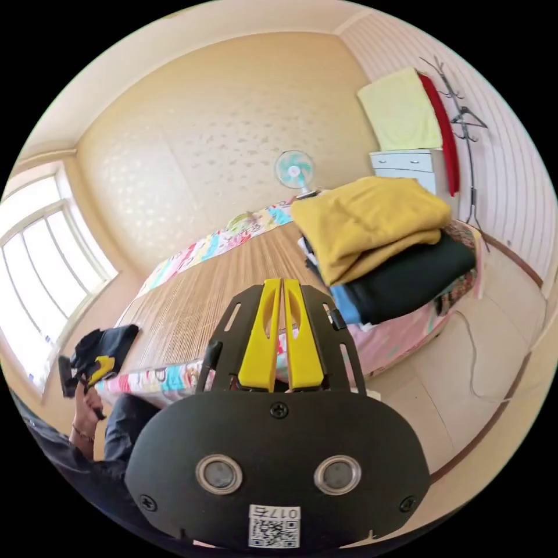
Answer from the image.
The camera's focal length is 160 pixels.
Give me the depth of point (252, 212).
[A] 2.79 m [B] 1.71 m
B

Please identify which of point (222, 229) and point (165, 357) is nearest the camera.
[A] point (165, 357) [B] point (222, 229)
A

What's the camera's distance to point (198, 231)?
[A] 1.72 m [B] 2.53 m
A

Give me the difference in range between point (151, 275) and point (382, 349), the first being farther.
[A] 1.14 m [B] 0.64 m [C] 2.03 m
A

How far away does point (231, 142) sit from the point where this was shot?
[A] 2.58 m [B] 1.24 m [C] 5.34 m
B

